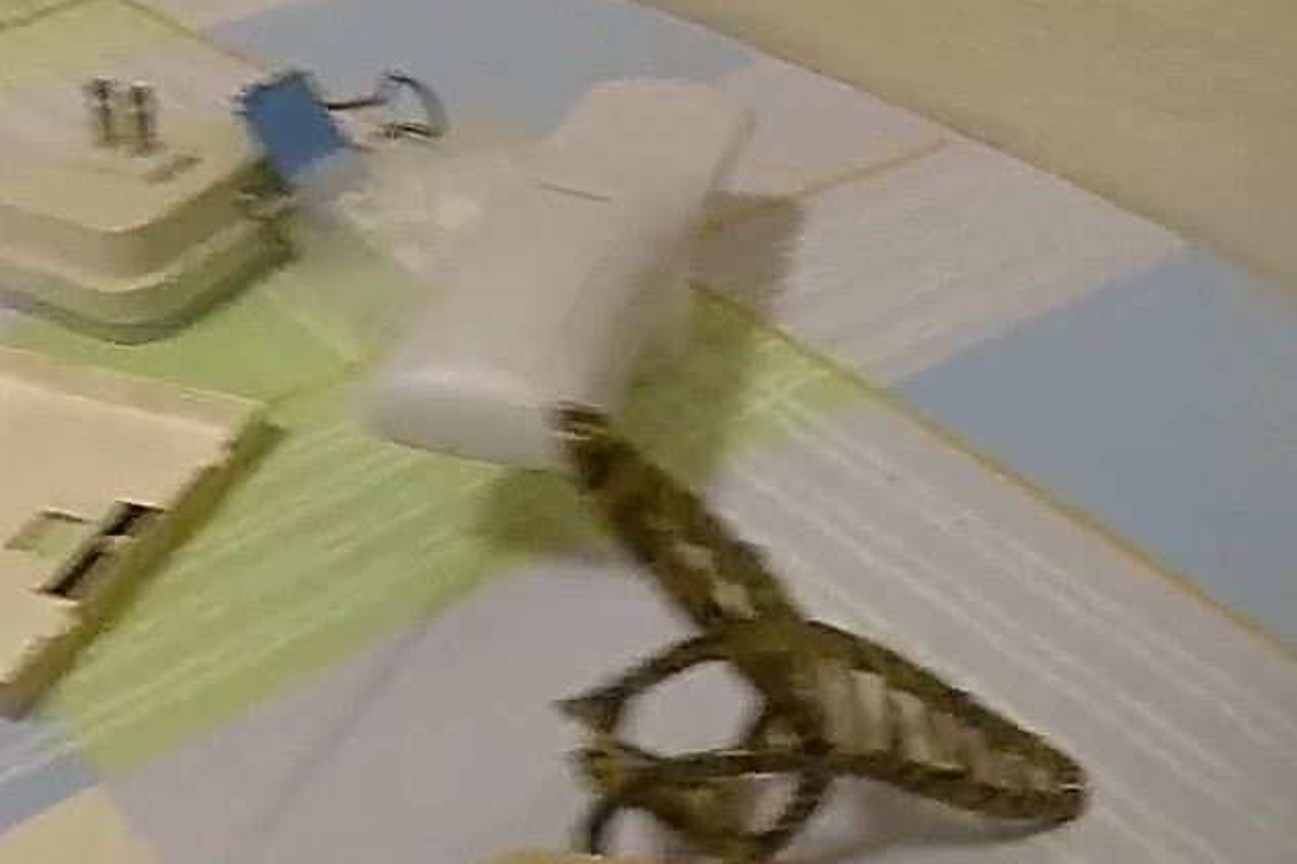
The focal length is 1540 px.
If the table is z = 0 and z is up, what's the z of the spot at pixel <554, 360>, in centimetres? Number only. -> 4.3
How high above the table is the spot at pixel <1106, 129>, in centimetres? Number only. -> 1.5
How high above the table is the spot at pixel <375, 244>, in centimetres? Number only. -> 2.1
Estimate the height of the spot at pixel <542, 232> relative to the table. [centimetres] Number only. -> 4.6
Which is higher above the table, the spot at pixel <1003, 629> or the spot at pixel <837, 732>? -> spot at pixel <837, 732>
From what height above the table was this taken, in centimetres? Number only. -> 17.7
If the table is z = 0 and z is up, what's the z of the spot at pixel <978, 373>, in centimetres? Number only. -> 0.0
